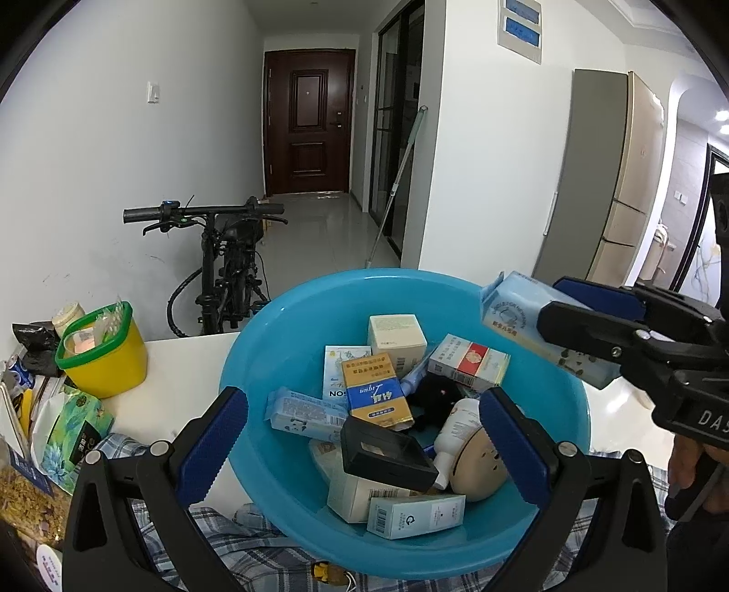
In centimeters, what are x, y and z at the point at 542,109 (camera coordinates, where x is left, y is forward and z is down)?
(-103.6, 105.8, -114.8)

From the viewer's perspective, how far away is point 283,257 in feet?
7.172

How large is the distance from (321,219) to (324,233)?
1.342 ft

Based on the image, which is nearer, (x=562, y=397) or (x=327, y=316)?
(x=562, y=397)

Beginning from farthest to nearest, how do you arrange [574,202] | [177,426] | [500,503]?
[574,202] > [177,426] > [500,503]

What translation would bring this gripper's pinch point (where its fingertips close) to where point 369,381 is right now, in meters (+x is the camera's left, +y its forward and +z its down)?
(-0.006, 0.148, 0.040)

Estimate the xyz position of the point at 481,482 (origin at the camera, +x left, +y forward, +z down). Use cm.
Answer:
(-9.9, 18.8, 14.7)

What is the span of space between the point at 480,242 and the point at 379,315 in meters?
1.437

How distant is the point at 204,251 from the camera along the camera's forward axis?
66.9cm

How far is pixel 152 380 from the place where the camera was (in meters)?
0.301

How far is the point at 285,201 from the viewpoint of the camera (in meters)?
3.479

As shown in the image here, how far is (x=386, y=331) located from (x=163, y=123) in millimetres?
1256

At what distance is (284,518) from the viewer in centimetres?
12.5

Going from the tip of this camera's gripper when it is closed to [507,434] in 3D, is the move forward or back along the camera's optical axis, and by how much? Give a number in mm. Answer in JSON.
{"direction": "back", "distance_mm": 54}

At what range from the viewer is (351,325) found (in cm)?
35.8

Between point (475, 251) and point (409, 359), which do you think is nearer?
point (409, 359)

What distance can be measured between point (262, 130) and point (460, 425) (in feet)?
13.014

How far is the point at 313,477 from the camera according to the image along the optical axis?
219 mm

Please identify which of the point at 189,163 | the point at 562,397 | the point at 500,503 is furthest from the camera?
the point at 189,163

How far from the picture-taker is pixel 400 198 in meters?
2.155

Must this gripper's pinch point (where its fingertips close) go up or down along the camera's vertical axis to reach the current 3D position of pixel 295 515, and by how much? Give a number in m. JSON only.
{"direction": "down", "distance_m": 0.087}

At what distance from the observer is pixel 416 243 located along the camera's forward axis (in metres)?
1.605

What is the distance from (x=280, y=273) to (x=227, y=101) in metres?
1.449

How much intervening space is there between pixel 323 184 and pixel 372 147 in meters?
1.168

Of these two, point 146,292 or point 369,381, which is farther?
point 146,292

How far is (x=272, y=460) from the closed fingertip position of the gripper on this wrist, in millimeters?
124

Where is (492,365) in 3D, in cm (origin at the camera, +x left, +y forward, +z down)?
(-14.6, 29.1, 6.5)
